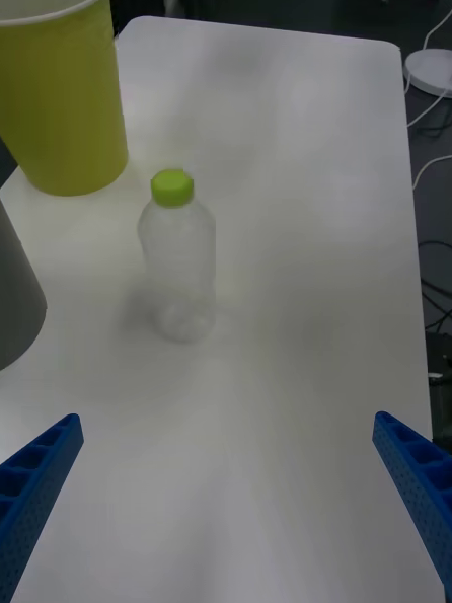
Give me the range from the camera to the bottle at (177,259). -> 330 mm
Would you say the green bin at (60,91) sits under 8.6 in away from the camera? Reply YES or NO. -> NO
